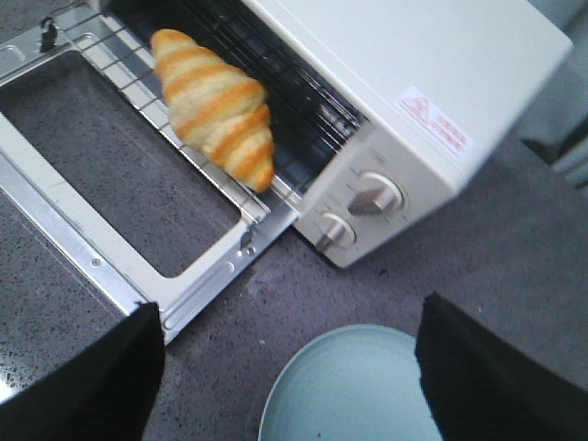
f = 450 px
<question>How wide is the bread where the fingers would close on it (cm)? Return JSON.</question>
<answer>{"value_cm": 7.1}</answer>
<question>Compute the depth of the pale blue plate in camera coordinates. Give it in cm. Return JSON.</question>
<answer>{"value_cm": 39.3}</answer>
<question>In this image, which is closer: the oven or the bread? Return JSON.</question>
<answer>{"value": "oven"}</answer>
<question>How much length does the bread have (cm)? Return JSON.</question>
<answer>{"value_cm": 11.4}</answer>
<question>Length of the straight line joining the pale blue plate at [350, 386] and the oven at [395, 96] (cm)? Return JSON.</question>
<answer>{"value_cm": 25.2}</answer>
